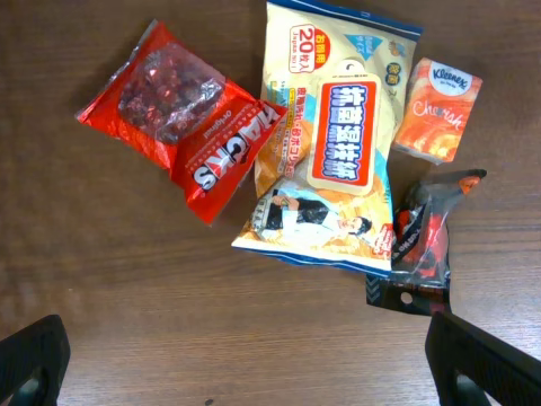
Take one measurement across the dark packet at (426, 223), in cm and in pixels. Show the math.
Physical size ≈ 12.1 cm
Edges: (403, 312), (439, 174)
Size in the image = √((439 − 403)² + (312 − 174)²) = 143 px
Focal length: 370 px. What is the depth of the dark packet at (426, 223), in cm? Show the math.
Distance = focal length × physical size / size in the image = 370 × 12.1 / 143 = 31.3 cm
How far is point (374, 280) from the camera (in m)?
0.32
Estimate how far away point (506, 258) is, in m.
0.33
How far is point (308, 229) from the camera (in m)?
0.28
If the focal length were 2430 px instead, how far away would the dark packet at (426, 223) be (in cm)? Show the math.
Distance = focal length × physical size / size in the image = 2430 × 12.1 / 143 = 205.6 cm
